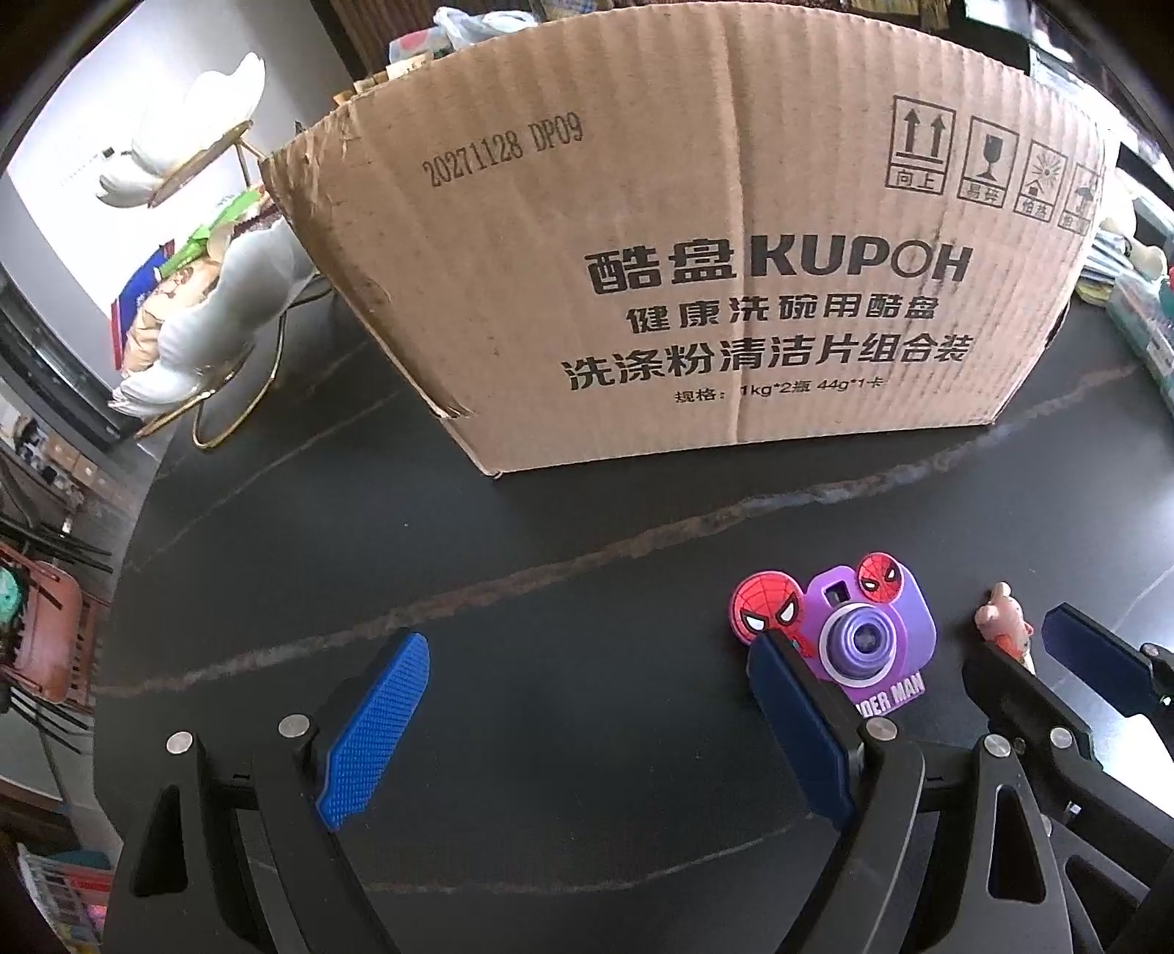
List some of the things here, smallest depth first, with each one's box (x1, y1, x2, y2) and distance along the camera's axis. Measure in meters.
1. purple toy camera: [730, 553, 936, 718]; 0.107 m
2. white petal-shaped bowl: [158, 219, 314, 368]; 0.200 m

